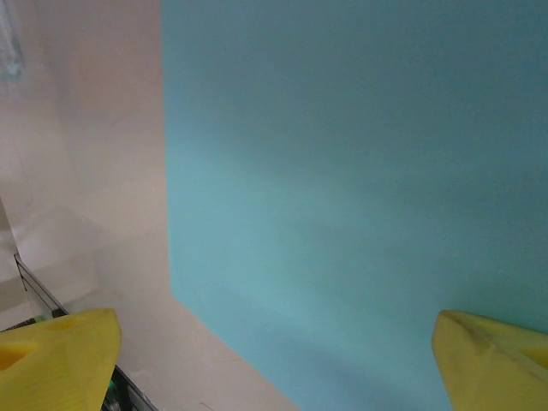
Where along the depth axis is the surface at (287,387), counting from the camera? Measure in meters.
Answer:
~0.157 m
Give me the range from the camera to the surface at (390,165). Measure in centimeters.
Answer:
~9.4 cm
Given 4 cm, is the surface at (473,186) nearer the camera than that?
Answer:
No
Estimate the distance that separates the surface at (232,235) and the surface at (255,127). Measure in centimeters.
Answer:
~5.3 cm
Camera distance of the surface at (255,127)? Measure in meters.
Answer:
~0.124 m
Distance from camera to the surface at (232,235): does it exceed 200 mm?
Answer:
No
